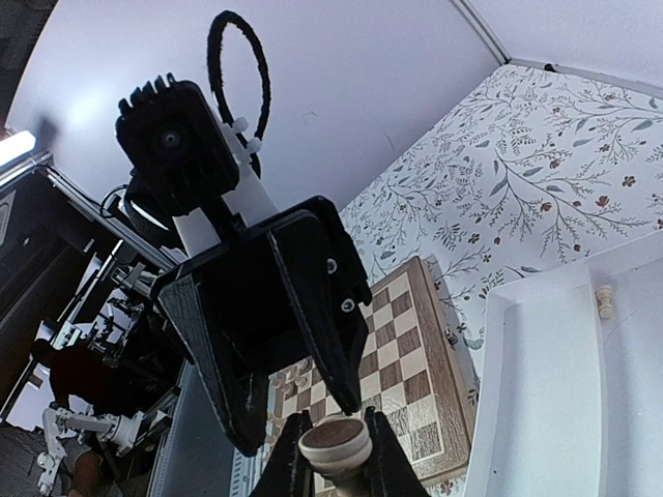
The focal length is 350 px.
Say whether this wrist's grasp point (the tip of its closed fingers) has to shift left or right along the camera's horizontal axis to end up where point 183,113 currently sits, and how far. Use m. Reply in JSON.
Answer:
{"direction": "left", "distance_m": 0.058}

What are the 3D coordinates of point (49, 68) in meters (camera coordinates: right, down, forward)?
(-0.741, -0.462, 0.632)

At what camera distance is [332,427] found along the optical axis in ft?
0.26

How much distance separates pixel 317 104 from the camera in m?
0.77

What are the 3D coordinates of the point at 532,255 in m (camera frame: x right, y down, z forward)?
(0.220, 0.010, 0.346)

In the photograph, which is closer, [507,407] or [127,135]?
[127,135]

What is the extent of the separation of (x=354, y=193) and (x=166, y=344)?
352.6 cm

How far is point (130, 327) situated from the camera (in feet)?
11.32

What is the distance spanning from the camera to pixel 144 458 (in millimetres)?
895

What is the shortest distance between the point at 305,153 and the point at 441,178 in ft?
1.20

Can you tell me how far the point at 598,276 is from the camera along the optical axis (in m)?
0.26

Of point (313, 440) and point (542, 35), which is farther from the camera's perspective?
point (542, 35)

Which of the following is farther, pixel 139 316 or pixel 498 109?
pixel 139 316

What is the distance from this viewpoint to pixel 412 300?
41.8 centimetres

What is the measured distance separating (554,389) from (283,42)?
78.0 cm

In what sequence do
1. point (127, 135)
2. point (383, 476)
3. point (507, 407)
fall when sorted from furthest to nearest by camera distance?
1. point (507, 407)
2. point (127, 135)
3. point (383, 476)

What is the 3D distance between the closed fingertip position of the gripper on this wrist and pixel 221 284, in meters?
0.09

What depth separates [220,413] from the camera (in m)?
0.09

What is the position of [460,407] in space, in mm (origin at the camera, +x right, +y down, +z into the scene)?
(114, 144, 280)

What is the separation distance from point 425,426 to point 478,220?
0.921 feet

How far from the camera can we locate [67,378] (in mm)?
2208

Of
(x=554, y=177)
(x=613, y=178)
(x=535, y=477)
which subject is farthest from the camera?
(x=554, y=177)

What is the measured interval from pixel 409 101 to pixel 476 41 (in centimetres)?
22.9

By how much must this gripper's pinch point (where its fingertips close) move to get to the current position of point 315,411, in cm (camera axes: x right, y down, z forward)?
(-2.4, 15.9, 32.4)

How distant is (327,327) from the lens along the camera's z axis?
10.9 cm

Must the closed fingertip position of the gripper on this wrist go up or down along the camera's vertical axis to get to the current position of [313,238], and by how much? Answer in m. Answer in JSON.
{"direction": "up", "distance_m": 0.055}

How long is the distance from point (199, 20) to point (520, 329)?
826mm
